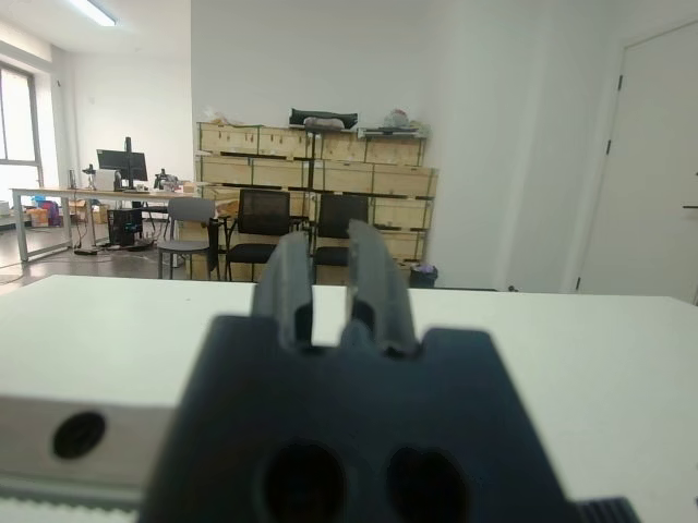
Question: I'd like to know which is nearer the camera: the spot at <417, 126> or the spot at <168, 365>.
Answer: the spot at <168, 365>

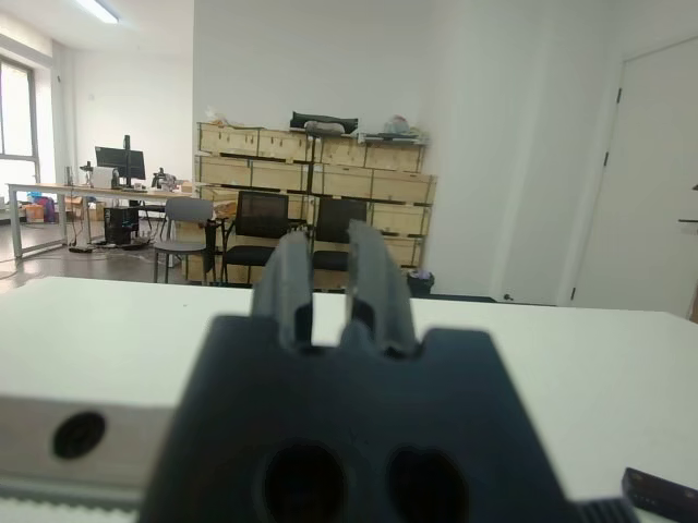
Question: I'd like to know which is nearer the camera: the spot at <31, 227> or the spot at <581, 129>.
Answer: the spot at <581, 129>

